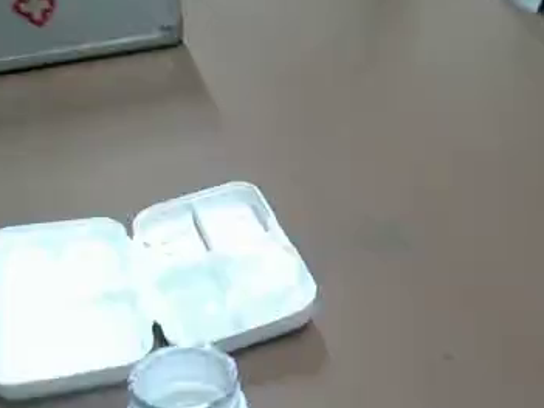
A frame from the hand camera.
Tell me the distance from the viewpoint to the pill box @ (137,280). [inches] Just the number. 11.7
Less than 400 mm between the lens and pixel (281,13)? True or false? False
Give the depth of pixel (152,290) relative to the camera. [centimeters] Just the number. 29.1
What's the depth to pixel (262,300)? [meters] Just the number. 0.279
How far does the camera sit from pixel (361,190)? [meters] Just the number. 0.385
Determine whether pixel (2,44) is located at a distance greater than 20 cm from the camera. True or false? True
